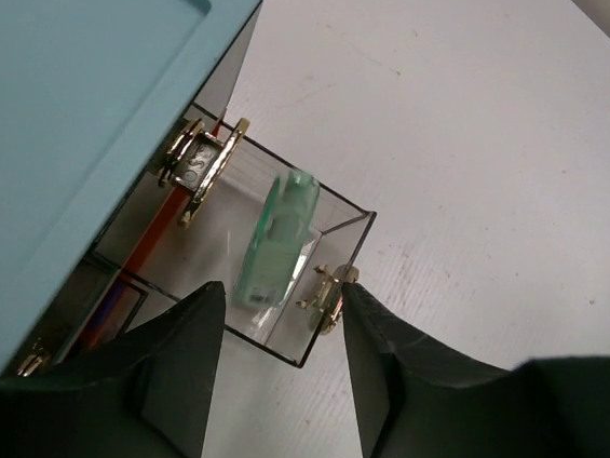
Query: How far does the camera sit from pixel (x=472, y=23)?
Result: ~0.330 metres
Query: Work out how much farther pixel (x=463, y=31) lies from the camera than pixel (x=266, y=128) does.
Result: ~0.063 metres
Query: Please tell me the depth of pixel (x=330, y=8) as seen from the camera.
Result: ~0.292 metres
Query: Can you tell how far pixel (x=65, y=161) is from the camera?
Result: ~0.090 metres
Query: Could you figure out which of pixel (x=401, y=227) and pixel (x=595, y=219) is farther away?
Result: pixel (x=595, y=219)
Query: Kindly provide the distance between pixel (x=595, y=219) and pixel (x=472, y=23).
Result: ~0.183 metres
